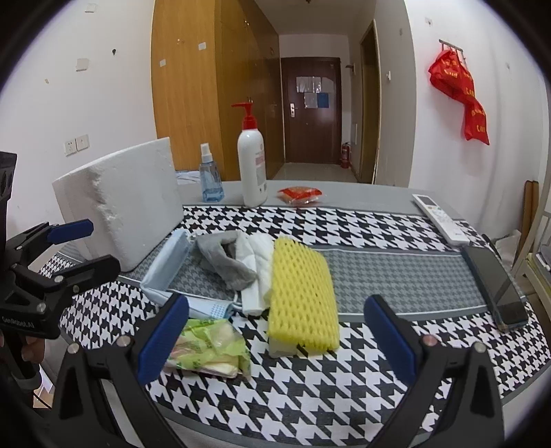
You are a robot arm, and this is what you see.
Pixel (106, 306) lies at roughly 7.6 inches from the camera.
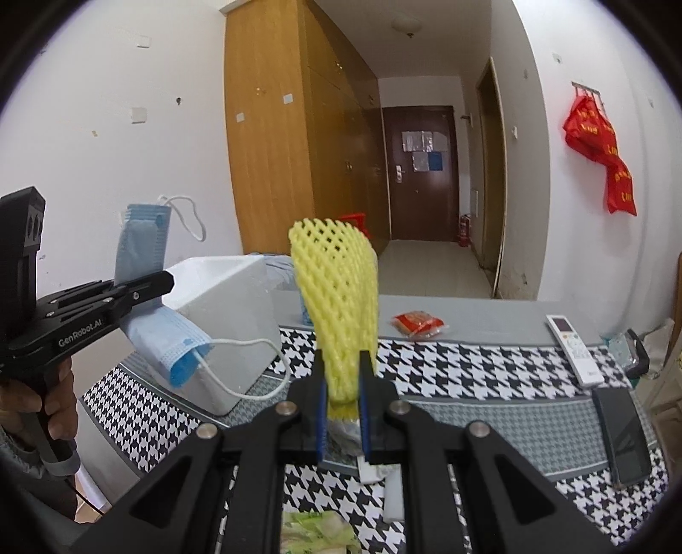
Pixel (500, 304) lies at roughly 18.6 inches from the camera.
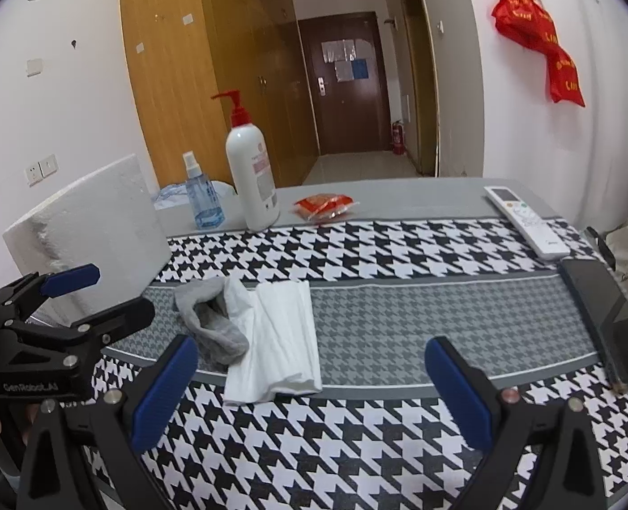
Pixel (217, 233) lies at roughly 15.9 inches from the camera.
